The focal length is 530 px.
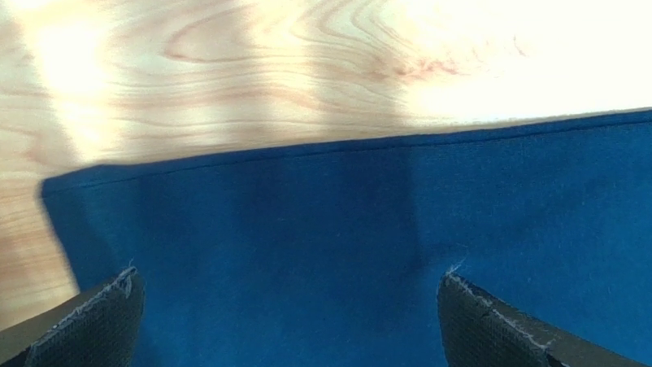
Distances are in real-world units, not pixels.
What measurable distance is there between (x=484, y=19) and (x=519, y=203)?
0.174 feet

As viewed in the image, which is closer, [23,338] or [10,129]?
[23,338]

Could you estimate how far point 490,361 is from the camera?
109mm

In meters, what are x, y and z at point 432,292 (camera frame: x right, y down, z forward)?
(0.034, 0.035, 0.168)

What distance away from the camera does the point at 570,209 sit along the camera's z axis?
15.8 centimetres

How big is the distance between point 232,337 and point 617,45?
144mm

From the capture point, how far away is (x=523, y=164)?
0.509ft

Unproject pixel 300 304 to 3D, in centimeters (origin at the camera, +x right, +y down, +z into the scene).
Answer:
(-0.9, 4.0, 17.2)

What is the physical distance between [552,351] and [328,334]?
95 mm

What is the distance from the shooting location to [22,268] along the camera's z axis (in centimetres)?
17.4

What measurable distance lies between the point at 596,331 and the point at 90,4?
182mm

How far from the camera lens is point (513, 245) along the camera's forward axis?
0.162m

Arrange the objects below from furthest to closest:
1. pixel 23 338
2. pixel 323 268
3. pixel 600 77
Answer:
pixel 323 268 → pixel 600 77 → pixel 23 338

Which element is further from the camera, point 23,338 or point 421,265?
point 421,265

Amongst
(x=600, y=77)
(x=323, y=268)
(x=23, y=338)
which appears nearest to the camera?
(x=23, y=338)

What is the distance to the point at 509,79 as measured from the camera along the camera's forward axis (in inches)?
5.85

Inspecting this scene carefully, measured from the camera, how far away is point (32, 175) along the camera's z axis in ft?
0.537

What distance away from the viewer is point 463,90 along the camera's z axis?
0.492 ft

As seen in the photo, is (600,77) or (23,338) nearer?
(23,338)

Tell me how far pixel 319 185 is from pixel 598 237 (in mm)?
84

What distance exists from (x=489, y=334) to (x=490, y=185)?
5.8 centimetres

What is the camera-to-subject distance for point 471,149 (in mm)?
154

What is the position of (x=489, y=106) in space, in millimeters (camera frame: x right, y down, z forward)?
(45, -21, 151)
